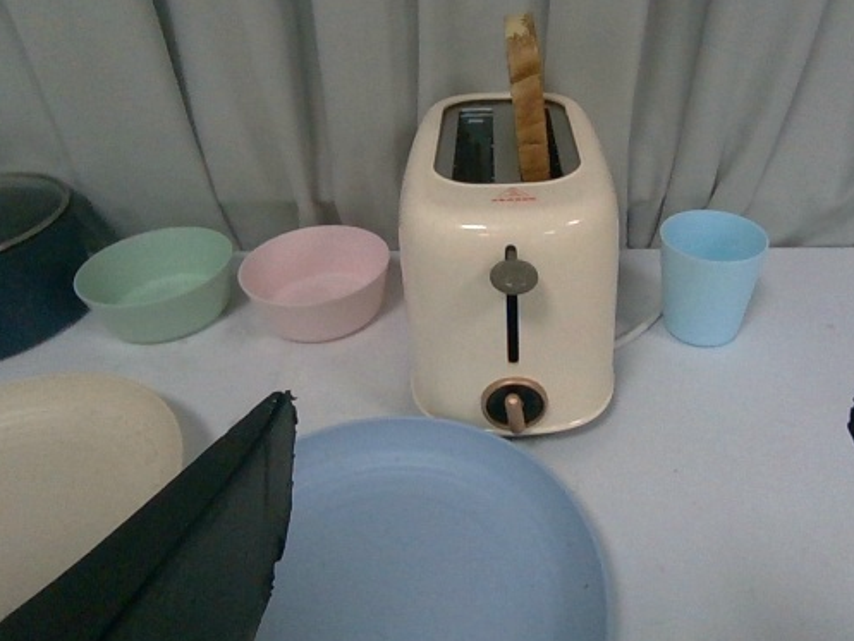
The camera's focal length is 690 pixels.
Prompt: What about the toaster seen at (x=511, y=260), within 20 inches of the jaw tips?
Response: Yes.

Prompt: What about the cream plate seen at (x=52, y=457), within 40 inches of the jaw tips?
Response: Yes.

Prompt: What about the light blue plate seen at (x=433, y=533), within 8 inches of the jaw tips?
Response: No.

